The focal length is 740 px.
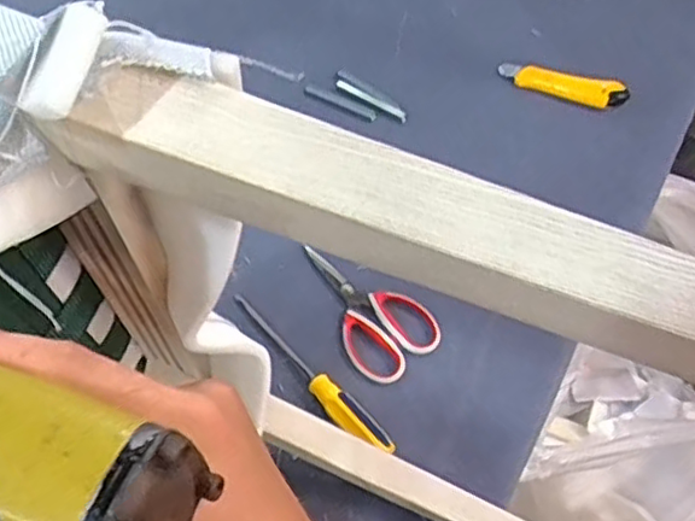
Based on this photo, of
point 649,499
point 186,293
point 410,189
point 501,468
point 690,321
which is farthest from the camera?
point 649,499

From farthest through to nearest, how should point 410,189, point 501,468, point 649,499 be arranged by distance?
point 649,499, point 501,468, point 410,189

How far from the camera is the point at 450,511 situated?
2.204 ft

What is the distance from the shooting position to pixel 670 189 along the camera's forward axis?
96.6 centimetres

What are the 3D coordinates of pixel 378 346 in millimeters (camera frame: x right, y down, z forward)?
(34, 94, 801)

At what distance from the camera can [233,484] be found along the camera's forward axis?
0.825 ft

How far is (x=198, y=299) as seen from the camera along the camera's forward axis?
0.492 metres

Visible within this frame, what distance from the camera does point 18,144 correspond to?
0.315 meters

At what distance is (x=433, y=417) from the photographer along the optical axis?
764 millimetres

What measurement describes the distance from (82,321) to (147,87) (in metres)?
0.276

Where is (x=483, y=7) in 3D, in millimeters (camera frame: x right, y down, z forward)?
(184, -342, 1017)

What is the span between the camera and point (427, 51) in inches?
41.68

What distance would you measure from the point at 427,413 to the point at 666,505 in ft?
2.113

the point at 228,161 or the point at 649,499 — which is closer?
the point at 228,161

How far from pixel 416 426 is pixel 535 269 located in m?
0.520

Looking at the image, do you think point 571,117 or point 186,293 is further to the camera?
point 571,117

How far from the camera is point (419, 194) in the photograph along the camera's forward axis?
278mm

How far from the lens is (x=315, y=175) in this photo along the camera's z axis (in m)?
0.285

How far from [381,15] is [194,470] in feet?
3.199

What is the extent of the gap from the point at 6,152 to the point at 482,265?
202 millimetres

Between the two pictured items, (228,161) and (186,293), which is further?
(186,293)

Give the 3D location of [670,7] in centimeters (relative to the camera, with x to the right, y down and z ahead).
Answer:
(39.0, -30.5, 90.4)

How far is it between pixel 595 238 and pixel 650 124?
0.757 meters
